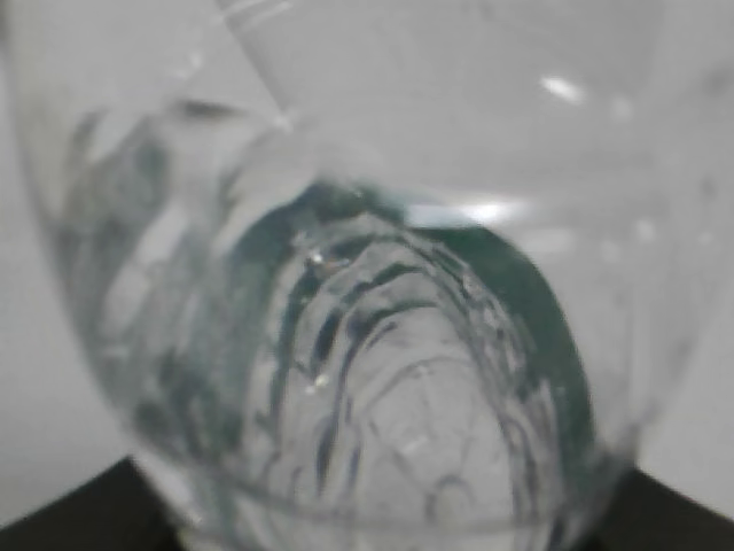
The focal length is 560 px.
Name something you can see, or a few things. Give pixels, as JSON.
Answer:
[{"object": "bottle", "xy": [345, 346]}]

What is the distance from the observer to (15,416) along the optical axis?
200 millimetres

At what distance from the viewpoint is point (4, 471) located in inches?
7.31

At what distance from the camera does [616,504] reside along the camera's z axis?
0.07 metres

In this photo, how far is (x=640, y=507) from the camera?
0.217ft

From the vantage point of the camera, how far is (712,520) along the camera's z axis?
6.2cm

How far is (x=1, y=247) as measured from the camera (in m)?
0.23

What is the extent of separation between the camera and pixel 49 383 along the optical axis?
0.707 feet

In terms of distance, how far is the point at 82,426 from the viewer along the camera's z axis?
0.21 metres
